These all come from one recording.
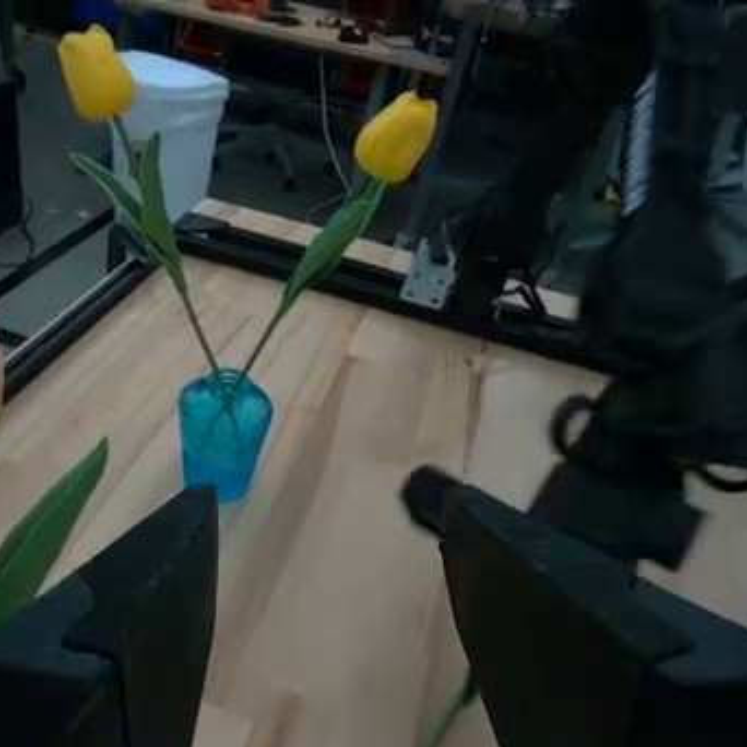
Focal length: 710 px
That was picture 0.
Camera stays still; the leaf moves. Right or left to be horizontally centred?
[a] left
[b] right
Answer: b
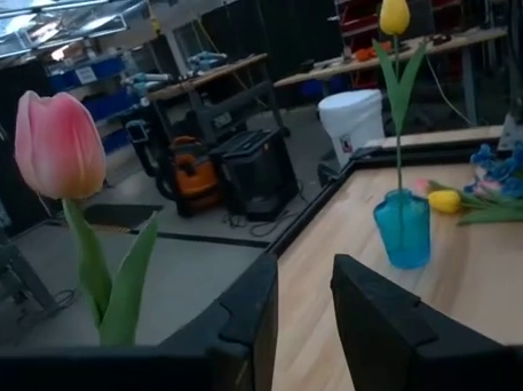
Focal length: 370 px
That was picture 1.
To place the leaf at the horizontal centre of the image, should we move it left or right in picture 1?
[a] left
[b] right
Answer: b
